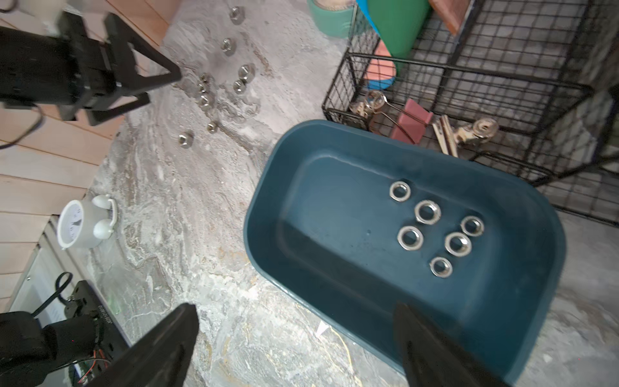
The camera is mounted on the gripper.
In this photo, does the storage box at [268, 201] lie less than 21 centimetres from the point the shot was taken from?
no
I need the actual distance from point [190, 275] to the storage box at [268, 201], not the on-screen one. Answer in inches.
~7.5 inches
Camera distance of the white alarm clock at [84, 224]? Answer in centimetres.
~40.1 centimetres
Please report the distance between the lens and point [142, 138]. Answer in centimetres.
~44.3 centimetres
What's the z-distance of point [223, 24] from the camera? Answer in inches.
~16.4 inches
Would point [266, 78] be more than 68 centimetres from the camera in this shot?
no
